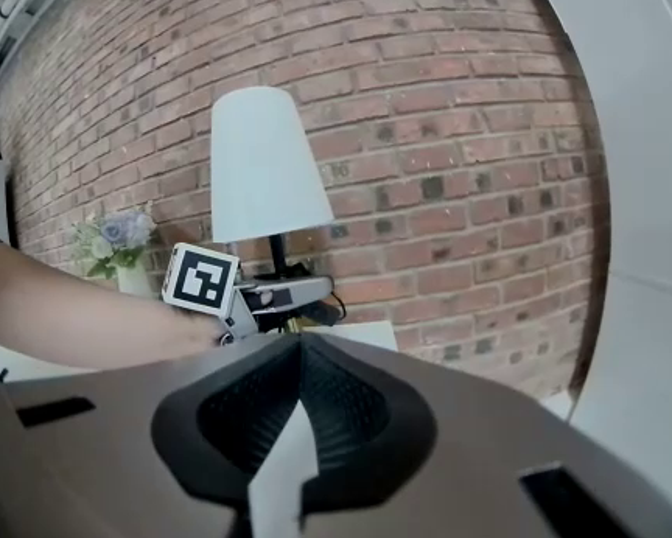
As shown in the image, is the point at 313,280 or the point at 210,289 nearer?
the point at 210,289

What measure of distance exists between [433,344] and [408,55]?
0.60m

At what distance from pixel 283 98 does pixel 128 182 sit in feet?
1.75

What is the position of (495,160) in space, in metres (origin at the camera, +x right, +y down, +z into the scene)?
(0.322, -0.196, 0.395)

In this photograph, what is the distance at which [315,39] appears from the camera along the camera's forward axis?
340mm

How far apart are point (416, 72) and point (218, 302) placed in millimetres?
518

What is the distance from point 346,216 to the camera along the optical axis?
0.44 m

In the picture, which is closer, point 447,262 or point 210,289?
point 210,289

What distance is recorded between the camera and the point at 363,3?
0.31 metres

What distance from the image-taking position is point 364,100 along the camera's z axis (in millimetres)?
377

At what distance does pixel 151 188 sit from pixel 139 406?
2.014 ft

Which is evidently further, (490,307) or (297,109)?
(490,307)

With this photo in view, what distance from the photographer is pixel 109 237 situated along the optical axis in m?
0.32

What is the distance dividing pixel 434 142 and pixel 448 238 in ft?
0.61

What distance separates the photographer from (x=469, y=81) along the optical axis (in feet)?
1.16

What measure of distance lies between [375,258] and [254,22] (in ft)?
1.96

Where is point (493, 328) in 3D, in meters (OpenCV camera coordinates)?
(0.348, 0.142, 0.490)

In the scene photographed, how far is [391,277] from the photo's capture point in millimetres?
469

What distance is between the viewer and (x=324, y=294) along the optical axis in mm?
308

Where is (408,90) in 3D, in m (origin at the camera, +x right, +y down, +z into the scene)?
(0.152, -0.332, 0.367)

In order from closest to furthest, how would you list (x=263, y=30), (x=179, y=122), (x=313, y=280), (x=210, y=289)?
(x=210, y=289)
(x=313, y=280)
(x=263, y=30)
(x=179, y=122)

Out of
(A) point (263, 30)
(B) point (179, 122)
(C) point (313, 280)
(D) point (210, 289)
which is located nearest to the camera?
(D) point (210, 289)

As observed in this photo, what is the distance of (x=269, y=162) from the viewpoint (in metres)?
0.22
